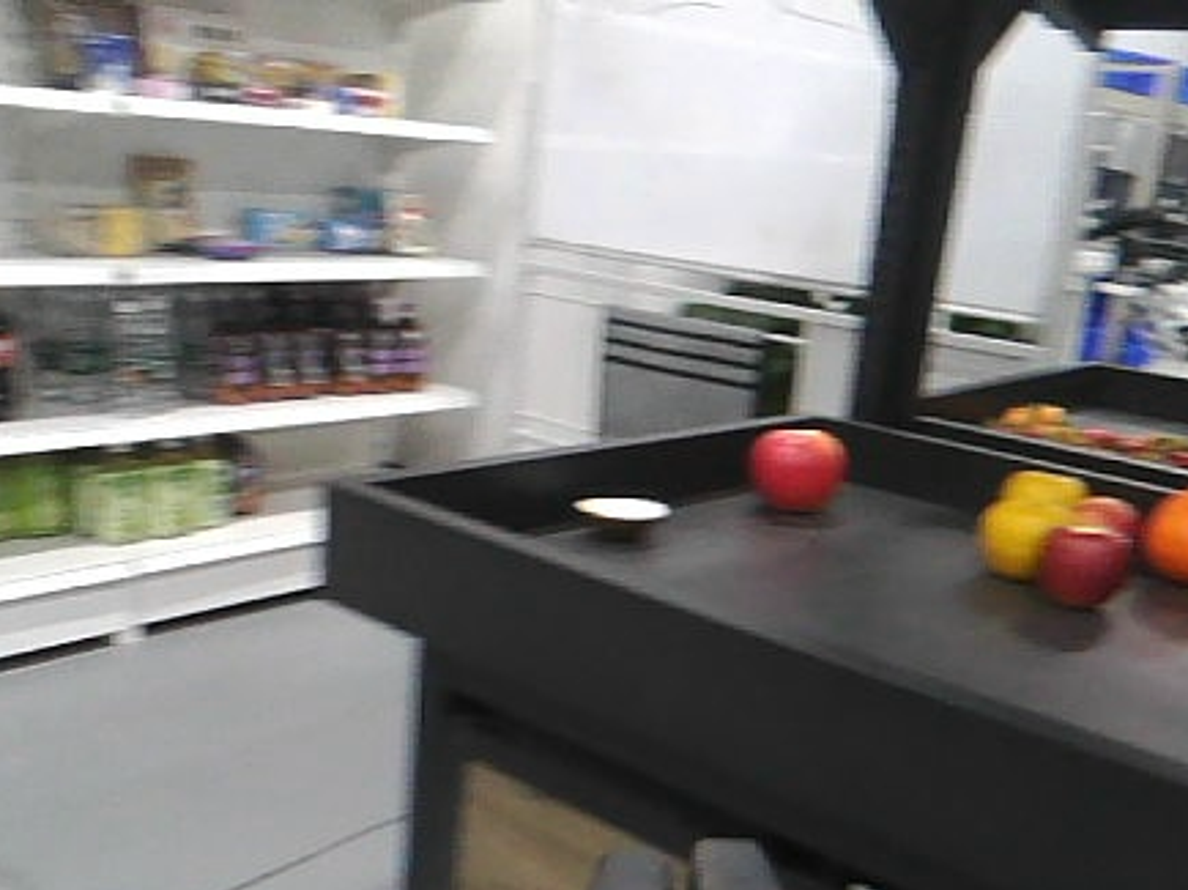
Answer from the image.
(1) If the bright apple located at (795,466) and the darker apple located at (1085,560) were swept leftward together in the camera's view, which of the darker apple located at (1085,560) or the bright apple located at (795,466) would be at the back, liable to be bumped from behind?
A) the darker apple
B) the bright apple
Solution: A
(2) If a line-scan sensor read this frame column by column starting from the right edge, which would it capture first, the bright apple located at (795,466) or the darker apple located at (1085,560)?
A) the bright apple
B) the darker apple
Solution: B
